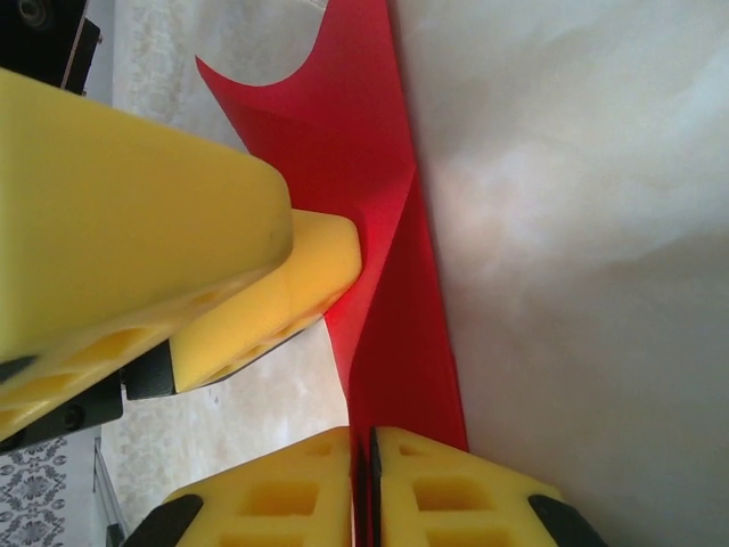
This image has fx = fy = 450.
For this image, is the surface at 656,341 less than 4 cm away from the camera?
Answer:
No
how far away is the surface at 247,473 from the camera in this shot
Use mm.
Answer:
69 mm
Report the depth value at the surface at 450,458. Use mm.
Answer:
74 mm
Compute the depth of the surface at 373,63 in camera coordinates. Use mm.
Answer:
110 mm
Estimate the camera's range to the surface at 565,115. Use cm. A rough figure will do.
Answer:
7 cm
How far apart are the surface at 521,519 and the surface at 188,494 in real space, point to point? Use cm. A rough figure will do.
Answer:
5 cm
